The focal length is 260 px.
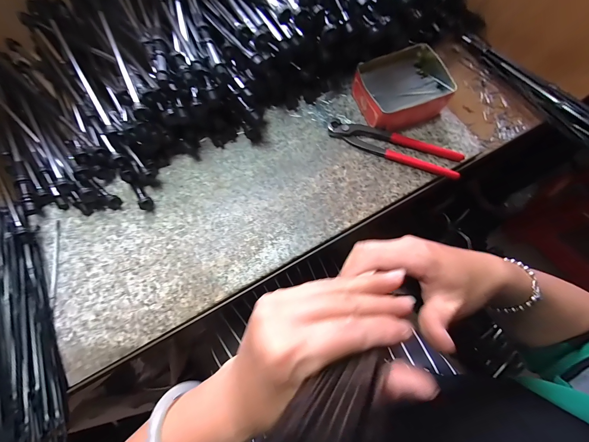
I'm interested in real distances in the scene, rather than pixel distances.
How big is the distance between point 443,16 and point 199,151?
18.07 inches

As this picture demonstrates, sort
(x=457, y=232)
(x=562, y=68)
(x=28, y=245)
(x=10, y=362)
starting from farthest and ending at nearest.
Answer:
(x=457, y=232)
(x=562, y=68)
(x=28, y=245)
(x=10, y=362)

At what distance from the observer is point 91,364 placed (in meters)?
0.31

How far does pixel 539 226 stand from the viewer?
1038 mm

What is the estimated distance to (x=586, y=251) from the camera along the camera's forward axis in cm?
101.7

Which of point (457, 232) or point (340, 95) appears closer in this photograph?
point (340, 95)

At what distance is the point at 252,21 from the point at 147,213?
0.29 meters

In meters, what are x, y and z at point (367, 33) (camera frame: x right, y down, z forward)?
(0.092, -0.235, 0.328)

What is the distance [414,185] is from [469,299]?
21.0cm

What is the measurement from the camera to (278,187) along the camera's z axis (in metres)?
0.38

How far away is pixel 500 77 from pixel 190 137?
1.674 ft

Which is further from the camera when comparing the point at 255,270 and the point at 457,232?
the point at 457,232

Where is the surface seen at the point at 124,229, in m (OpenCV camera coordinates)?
(-0.237, 0.011, 0.365)

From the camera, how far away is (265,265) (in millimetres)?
344

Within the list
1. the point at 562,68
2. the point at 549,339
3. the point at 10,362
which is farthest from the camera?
the point at 562,68

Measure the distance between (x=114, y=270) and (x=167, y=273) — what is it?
0.235 ft

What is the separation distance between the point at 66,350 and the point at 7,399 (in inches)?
2.43

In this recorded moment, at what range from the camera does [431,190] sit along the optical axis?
90.2cm

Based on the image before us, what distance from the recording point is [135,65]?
365mm

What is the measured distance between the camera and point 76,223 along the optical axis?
1.210ft

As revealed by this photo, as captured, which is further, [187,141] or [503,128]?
[503,128]

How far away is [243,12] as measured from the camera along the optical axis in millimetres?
350

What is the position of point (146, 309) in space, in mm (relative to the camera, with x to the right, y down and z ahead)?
(-188, 113, 332)
